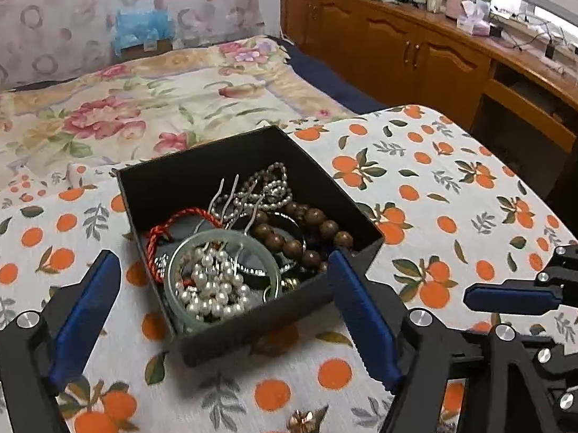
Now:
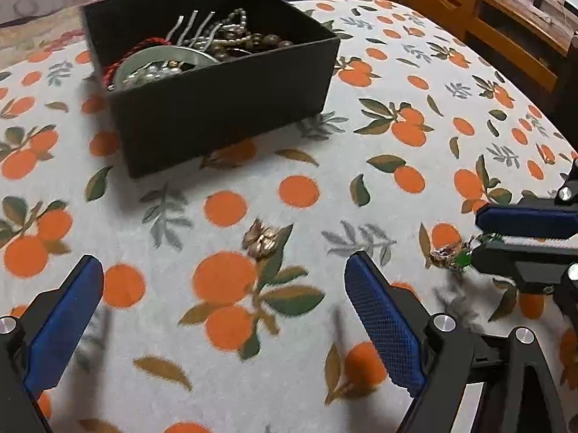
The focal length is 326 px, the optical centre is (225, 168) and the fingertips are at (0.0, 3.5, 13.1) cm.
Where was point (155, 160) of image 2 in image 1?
[209, 354]
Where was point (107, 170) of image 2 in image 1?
[163, 355]
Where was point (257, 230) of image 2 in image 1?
[299, 417]
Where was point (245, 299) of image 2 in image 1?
out of view
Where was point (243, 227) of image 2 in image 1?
[287, 410]
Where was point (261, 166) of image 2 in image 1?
[303, 352]
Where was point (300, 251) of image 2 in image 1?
[333, 427]
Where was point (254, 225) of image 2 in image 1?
[297, 413]
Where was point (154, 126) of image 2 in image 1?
[213, 343]
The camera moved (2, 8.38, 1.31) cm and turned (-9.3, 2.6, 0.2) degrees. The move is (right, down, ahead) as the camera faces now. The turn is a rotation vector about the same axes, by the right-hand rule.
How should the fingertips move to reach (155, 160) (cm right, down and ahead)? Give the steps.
In image 1: (209, 354)
Lens distortion: too large to triangulate
Depth by eye: about 16.5 cm
Right of the camera = (x - centre x) * depth / focal length = (155 - 225) * 16.5 / 326 = -3.5 cm
Down from the camera = (y - centre y) * depth / focal length = (160 - 168) * 16.5 / 326 = -0.4 cm
Offset = (right, down, depth) - fingertips = (-3.5, -0.4, 16.5) - (0.0, 3.5, 13.1) = (-3.5, -3.9, 3.4) cm
Is that point where the fingertips would close? no
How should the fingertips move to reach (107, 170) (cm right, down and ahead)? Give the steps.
In image 1: (163, 355)
Lens distortion: too large to triangulate
Depth by eye: about 17.3 cm
Right of the camera: about -6.6 cm
Down from the camera: about 0.1 cm
Offset = (right, down, depth) - fingertips = (-6.6, 0.1, 17.3) - (0.0, 3.5, 13.1) = (-6.6, -3.4, 4.2) cm
Is that point where the fingertips would close? no
